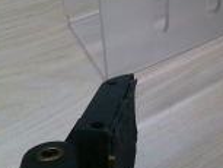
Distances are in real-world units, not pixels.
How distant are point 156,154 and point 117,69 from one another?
0.185 feet

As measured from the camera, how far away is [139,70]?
0.211 m

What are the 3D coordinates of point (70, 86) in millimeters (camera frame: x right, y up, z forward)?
(-24, -2, 207)

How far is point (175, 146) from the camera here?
176 mm

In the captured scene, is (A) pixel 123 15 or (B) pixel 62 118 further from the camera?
(B) pixel 62 118

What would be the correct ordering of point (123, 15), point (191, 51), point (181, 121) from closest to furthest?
point (123, 15) → point (181, 121) → point (191, 51)

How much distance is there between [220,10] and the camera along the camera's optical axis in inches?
7.85

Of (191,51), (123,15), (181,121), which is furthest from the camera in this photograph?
(191,51)

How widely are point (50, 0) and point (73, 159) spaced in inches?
8.16

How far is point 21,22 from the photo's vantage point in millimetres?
244

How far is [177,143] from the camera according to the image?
0.178 m

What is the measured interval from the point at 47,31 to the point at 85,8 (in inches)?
1.24

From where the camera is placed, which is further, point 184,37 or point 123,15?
point 184,37

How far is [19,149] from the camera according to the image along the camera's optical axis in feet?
0.600

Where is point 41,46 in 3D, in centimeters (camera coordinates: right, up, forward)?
(-4.6, 2.6, 22.9)

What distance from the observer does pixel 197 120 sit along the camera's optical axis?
0.186 metres

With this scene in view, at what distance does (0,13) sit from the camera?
0.822ft

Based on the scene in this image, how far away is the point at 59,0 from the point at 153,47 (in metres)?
0.099

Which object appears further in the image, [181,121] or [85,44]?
[85,44]

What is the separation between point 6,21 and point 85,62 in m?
0.070

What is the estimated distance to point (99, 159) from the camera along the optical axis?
0.077 m

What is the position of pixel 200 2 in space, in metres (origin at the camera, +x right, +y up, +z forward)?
(0.053, 0.049, 0.183)

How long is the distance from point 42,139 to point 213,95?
0.105m
